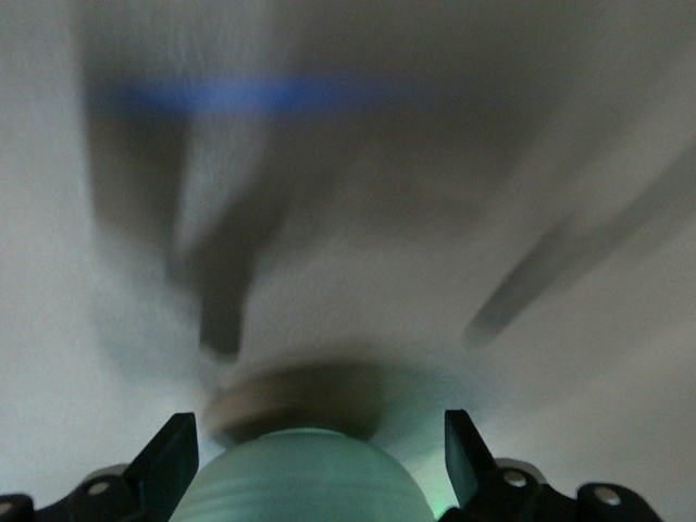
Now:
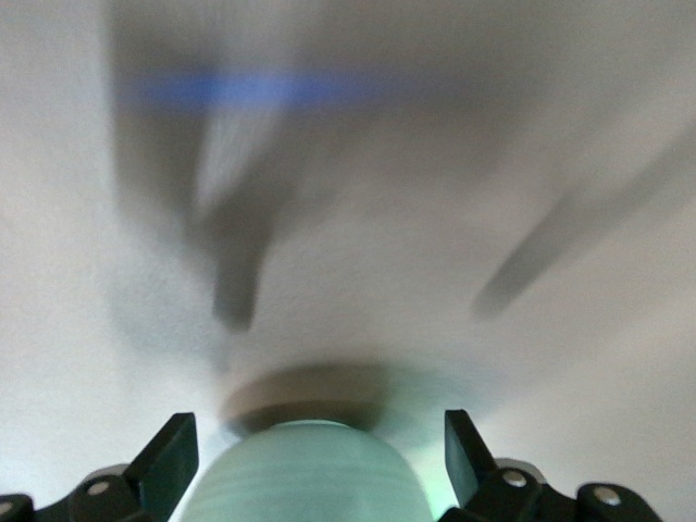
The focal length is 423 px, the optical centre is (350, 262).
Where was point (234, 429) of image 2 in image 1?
[219, 438]
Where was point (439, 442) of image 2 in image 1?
[440, 446]
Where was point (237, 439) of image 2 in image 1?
[223, 450]
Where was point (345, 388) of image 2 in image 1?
[340, 394]
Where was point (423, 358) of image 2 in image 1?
[422, 361]
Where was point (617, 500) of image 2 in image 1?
on the gripper
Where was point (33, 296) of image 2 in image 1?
out of view
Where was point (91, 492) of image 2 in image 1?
on the gripper
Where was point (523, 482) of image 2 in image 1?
on the gripper
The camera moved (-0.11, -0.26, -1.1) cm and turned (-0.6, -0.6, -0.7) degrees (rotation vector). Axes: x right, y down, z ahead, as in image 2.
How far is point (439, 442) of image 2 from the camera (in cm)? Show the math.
Same point in image 1: (440, 446)
Lens distortion: small
Without the rotation = (440, 446) rotated by (0.6, 0.6, 0.7) degrees = (442, 442)
Disparity in x = 442 − 439 = 3 px, too small to triangulate
Estimated depth ≈ 25.3 cm
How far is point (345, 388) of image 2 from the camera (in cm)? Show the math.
Same point in image 1: (340, 394)
Lens distortion: small
Without the rotation = (340, 394) rotated by (0.6, 0.6, 0.7) degrees = (343, 389)
Disparity in x = 343 − 345 = -2 px, too small to triangulate
Estimated depth ≈ 20.0 cm
